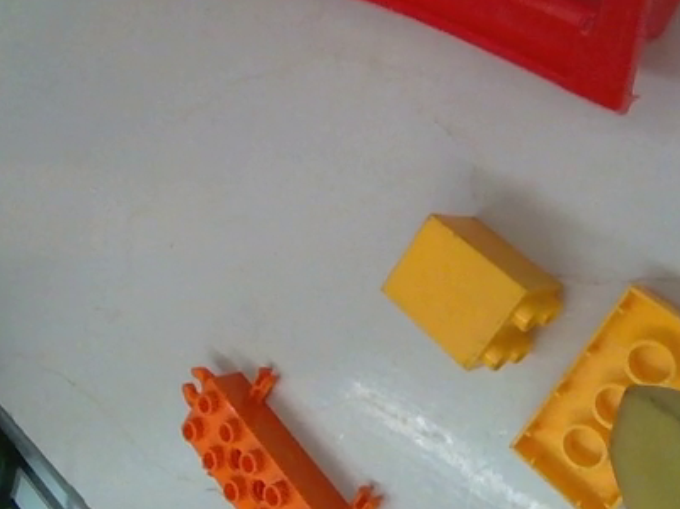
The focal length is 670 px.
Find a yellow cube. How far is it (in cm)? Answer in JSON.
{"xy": [471, 288], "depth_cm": 20.0}
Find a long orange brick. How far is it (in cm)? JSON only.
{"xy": [283, 491], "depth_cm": 25.4}
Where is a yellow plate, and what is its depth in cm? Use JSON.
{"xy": [611, 364], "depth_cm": 19.3}
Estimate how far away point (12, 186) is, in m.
0.45
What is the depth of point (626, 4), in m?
0.15
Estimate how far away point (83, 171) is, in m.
0.40
